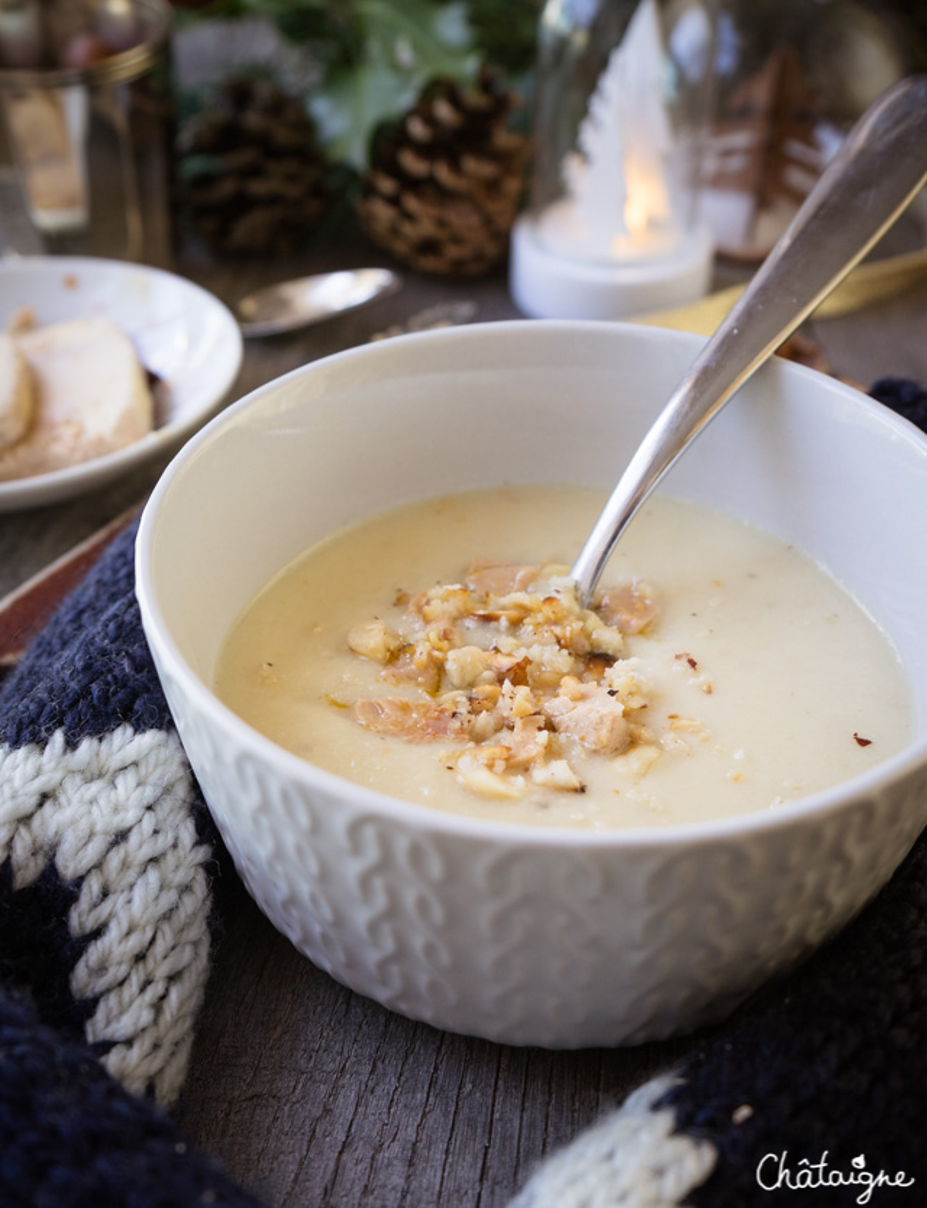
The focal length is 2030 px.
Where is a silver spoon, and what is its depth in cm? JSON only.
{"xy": [312, 299], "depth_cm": 60.3}
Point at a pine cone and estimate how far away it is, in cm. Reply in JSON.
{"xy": [446, 180], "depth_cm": 61.2}
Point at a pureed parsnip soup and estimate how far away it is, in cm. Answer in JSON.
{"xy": [562, 678], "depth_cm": 37.8}
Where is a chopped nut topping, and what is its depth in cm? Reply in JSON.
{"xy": [513, 675], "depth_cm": 37.8}
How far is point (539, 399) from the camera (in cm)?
43.0
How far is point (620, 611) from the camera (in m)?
0.40
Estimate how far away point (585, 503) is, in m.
0.44
